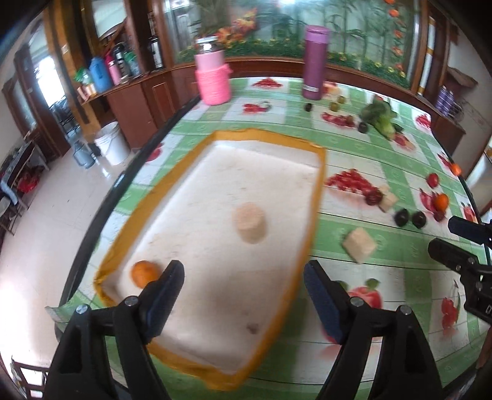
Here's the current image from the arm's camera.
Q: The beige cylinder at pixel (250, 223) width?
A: approx. 0.033 m
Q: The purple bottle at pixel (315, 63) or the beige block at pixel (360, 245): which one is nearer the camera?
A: the beige block
